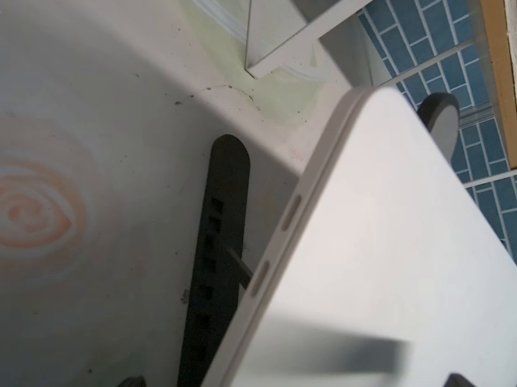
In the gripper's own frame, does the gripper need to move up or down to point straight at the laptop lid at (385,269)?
up

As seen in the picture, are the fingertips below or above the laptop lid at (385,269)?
below

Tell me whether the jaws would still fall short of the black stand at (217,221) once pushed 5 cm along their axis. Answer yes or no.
yes

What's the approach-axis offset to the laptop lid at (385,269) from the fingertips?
0.6 cm

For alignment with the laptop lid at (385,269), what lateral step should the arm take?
right by 2.5 cm

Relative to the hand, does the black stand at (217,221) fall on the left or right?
left

